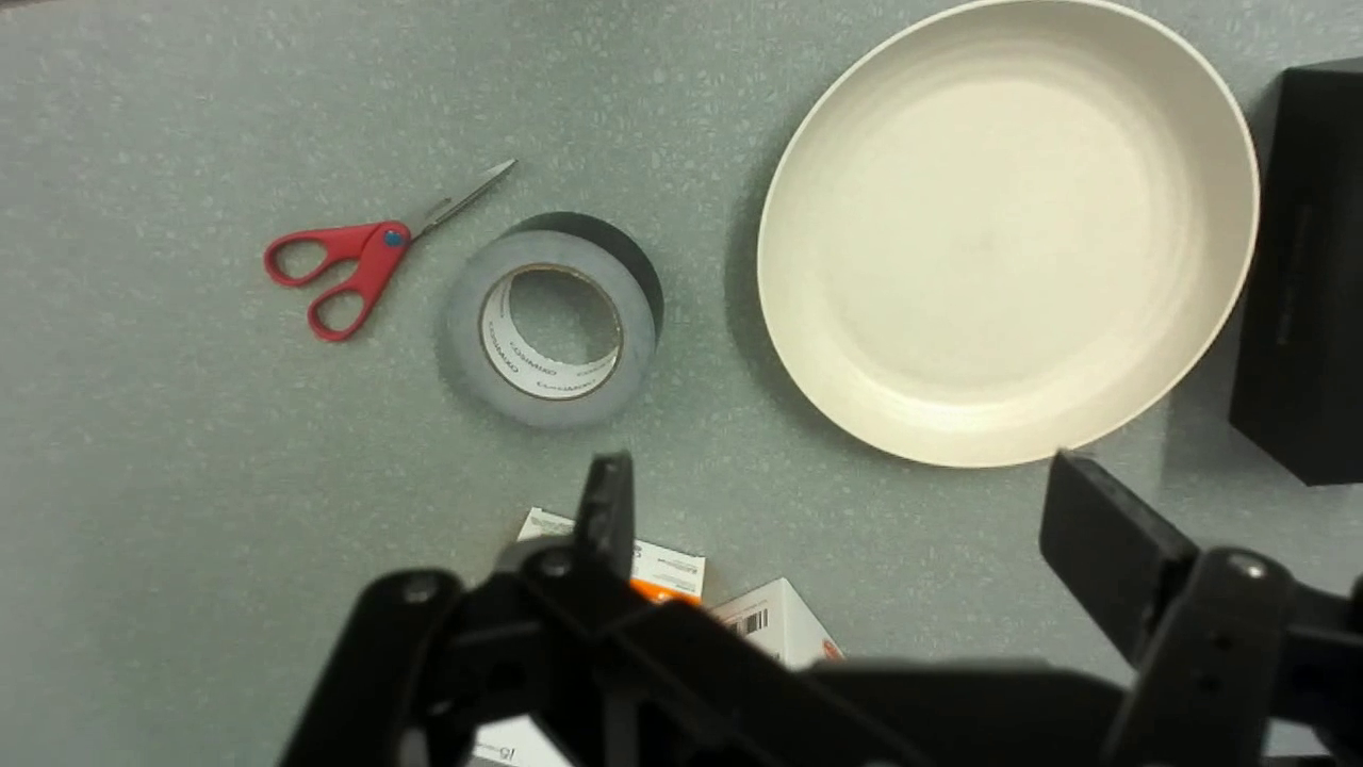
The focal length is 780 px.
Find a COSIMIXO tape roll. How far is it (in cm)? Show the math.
Position in the image: (560, 395)
Edges: (511, 416), (597, 220)
Apparent size = √((597 - 511)² + (416 - 220)²) = 214 px
Actual size ≈ 12.4 cm
Depth = focal length · actual size / apparent size = 780 · 12.4 / 214 = 45.2 cm
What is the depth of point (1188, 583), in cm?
11.0
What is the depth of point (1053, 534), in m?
0.158
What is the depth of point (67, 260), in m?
0.494
